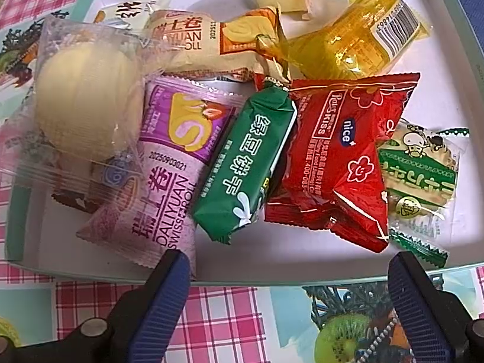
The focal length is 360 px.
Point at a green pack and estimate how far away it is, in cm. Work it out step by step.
Pixel: (245, 166)
Edge pixels: (212, 239), (282, 86)
Span in the image = √((282 - 212)² + (239 - 86)²) = 168 px
Real span ≈ 7.9 cm
Distance from the camera = focal length × real span / span in the image = 360 × 7.9 / 168 = 16.9 cm
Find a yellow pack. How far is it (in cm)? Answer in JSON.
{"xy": [355, 37], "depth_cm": 19.3}
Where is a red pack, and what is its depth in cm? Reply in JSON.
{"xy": [337, 151], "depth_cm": 15.0}
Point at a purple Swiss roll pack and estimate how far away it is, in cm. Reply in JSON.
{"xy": [165, 178], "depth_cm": 16.3}
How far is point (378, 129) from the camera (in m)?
0.15
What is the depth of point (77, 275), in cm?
16.0
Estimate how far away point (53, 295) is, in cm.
17.5
